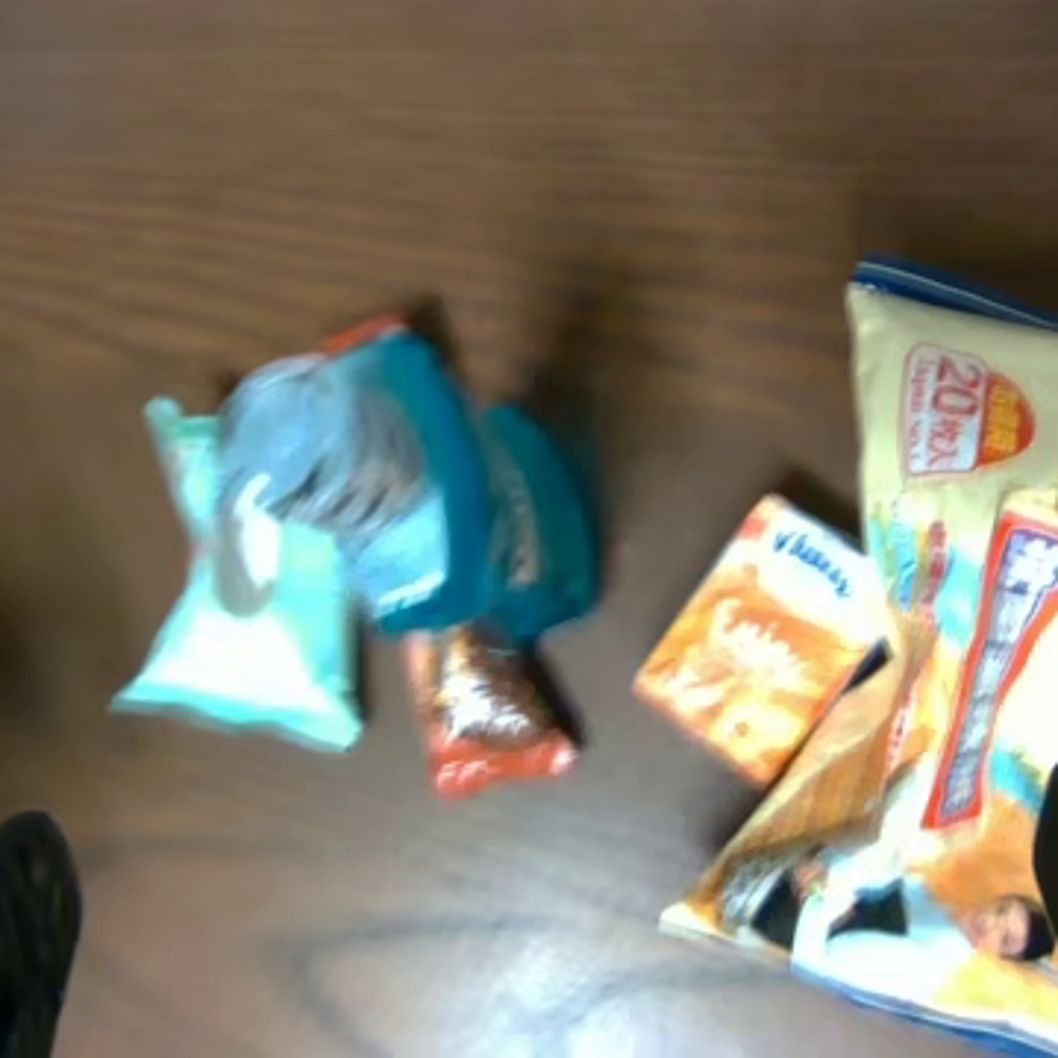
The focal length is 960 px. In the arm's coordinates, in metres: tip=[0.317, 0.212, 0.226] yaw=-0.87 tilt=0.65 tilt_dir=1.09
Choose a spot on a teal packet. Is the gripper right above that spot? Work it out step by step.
Teal packet: at (251, 659)
Going straight down, the gripper lands at: (714, 749)
Error right in the image: about -0.155 m
Error up in the image: about 0.027 m
Image right, in the arm's axes = (cos(yaw), sin(yaw)) = (cos(-0.87), sin(-0.87)) = (0.645, -0.764)
Image up, in the arm's axes = (-sin(yaw), cos(yaw)) = (0.764, 0.645)
Move = error right * image right + error up * image up = -0.155 * (0.645, -0.764) + 0.027 * (0.764, 0.645) = (-0.079, 0.136) m
Target = tip + move = (0.317, 0.212) + (-0.079, 0.136) = (0.238, 0.348) m
Distance to move = sqrt((-0.079)^2 + 0.136^2) = 0.157 m
Lined up (within 0.02 m)? 0.157 >= 0.02, so no
